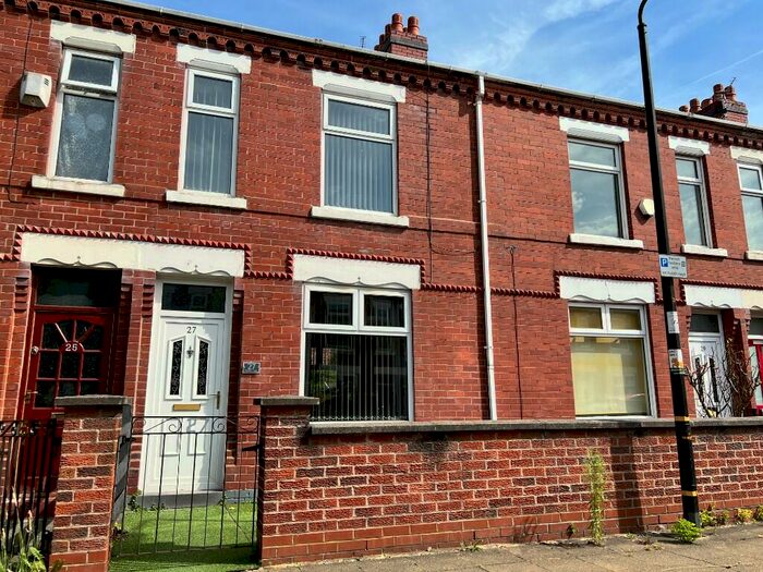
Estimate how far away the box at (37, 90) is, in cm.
649.1
